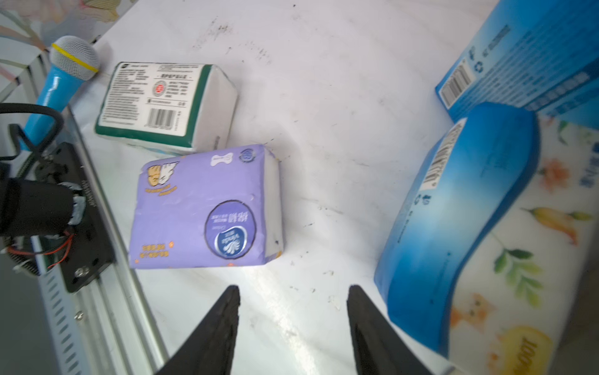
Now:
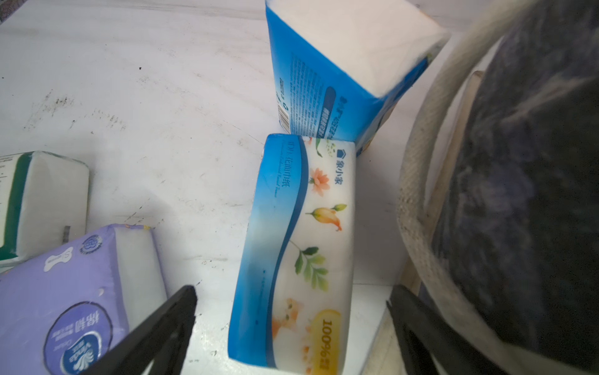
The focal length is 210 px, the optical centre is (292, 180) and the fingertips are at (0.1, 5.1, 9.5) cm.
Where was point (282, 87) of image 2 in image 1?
[499, 39]
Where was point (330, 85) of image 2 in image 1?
out of view
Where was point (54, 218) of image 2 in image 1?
[213, 126]
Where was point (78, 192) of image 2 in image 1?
[227, 111]
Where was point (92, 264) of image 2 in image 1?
[247, 172]
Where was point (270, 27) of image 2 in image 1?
out of view
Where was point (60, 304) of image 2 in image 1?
[220, 195]
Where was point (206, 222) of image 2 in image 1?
[329, 171]
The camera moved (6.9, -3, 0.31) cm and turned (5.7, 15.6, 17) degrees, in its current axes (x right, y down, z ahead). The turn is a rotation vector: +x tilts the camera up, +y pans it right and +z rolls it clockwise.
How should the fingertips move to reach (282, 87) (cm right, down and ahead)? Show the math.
Match in image 1: (499, 39)
Lens distortion: small
Without the rotation = (499, 39) rotated by (-5.7, -15.6, -17) degrees = (367, 52)
Disparity in x = 367 - 282 = 85 px
Pixels from centre = 367 - 292 = 75 px
Depth = (focal length * move right - pixels from centre * move ahead) / disparity = (210 * 6.9 - 75 * 0.31) / 85 = (1449 - 23.25) / 85 = 1425.75 / 85 = 16.8 cm
Right of the camera: about -0.8 cm
Down from the camera: about -6.9 cm
Offset = (right, down, depth) - fingertips = (-0.8, -6.9, 16.8) - (0.1, 5.1, 9.5) = (-0.9, -12.0, 7.3) cm
Would closing now pinch that exact spot? no
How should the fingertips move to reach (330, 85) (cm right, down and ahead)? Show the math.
Match in image 1: out of view, so can't triangulate
Depth: about 12.3 cm
Right of the camera: about 2.2 cm
Down from the camera: about -5.2 cm
Offset = (right, down, depth) - fingertips = (2.2, -5.2, 12.3) - (0.1, 5.1, 9.5) = (2.1, -10.3, 2.8) cm
Would closing now pinch that exact spot? no
